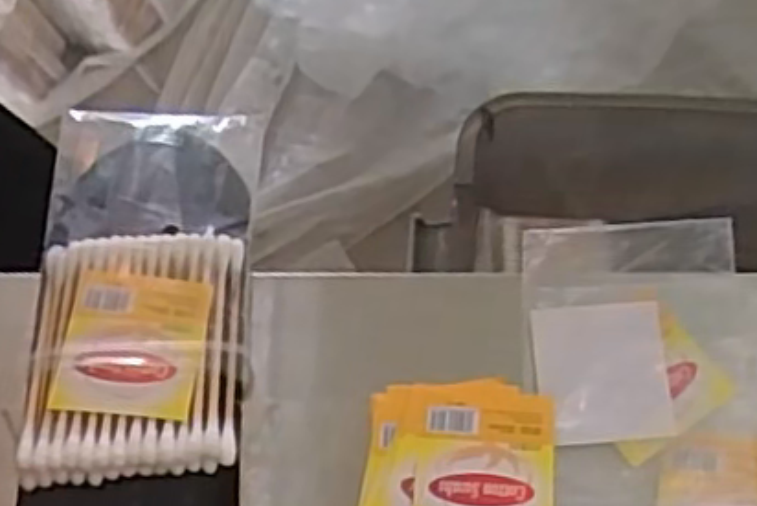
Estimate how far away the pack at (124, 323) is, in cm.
31.8
